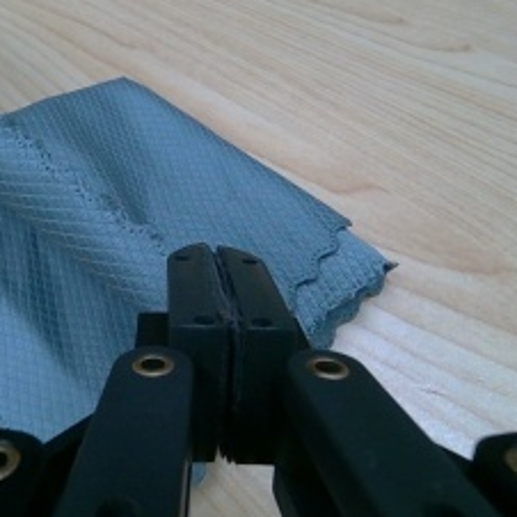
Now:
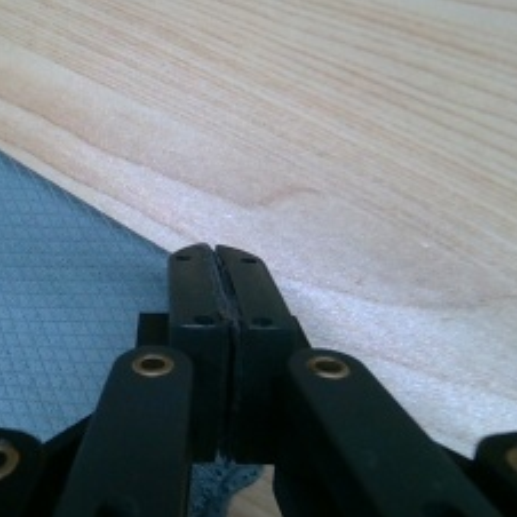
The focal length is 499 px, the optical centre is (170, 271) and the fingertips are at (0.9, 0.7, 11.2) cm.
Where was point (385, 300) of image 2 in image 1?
[427, 261]
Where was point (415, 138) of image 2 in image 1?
[459, 165]
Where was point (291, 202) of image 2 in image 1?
[366, 194]
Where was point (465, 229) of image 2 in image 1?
[488, 226]
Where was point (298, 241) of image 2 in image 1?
[368, 218]
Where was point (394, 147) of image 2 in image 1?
[443, 169]
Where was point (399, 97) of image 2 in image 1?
[451, 139]
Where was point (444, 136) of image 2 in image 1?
[481, 167]
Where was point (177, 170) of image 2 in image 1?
[288, 164]
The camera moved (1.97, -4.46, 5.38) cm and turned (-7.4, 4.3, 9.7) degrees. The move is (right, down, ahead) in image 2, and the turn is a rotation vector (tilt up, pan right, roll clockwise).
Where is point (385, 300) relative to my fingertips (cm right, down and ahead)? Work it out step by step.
Same point in image 1: (427, 261)
Lens distortion: small
Without the rotation = (427, 261) rotated by (7.4, -4.3, -9.7) degrees = (375, 158)
Parallax in y = 158 - 300 = -142 px
Pixels from centre = 158 - 271 = -113 px
Depth = (focal length * move down - pixels from centre * move ahead) / parallax = (499 * (-4.46) - (-113) * 5.38) / (-142) = (-2225.54 - (-607.94)) / (-142) = -1617.6 / (-142) = 11.4 cm
Right of the camera = (x - centre x) * depth / focal length = (385 - 170) * 11.4 / 499 = 4.9 cm
Down from the camera = (y - centre y) * depth / focal length = (300 - 271) * 11.4 / 499 = 0.7 cm
From the fingertips = (right, down, depth) - fingertips = (4.9, 0.7, 11.4) - (0.9, 0.7, 11.2) = (4.0, 0.0, 0.2) cm
Between the fingers? maybe
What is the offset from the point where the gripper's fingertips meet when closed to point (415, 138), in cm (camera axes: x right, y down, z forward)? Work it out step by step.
Same point in image 1: (459, 165)
Lens distortion: small
Without the rotation = (459, 165) rotated by (7.4, -4.3, -9.7) degrees = (395, 56)
Parallax in y = 56 - 138 = -82 px
Pixels from centre = 56 - 271 = -215 px
Depth = (focal length * move down - pixels from centre * move ahead) / parallax = (499 * (-4.46) - (-215) * 5.38) / (-82) = (-2225.54 - (-1156.7)) / (-82) = -1068.84 / (-82) = 13.0 cm
Right of the camera = (x - centre x) * depth / focal length = (415 - 170) * 13.0 / 499 = 6.4 cm
Down from the camera = (y - centre y) * depth / focal length = (138 - 271) * 13.0 / 499 = -3.5 cm
From the fingertips = (right, down, depth) - fingertips = (6.4, -3.5, 13.0) - (0.9, 0.7, 11.2) = (5.5, -4.2, 1.8) cm
Between the fingers? no
